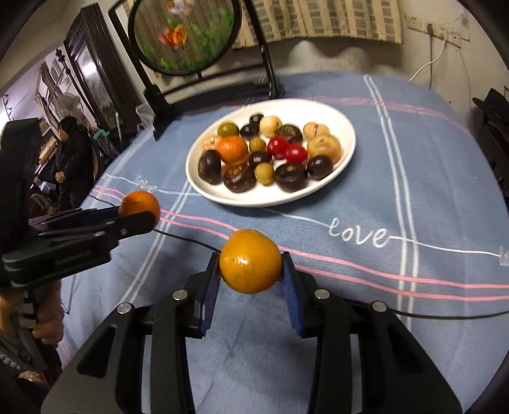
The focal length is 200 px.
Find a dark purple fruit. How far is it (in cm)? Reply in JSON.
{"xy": [290, 175], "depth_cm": 21.9}
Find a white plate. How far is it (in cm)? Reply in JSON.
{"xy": [297, 112], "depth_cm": 31.8}
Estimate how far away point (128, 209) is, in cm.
15.9
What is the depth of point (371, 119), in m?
0.263
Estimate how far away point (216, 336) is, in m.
0.160
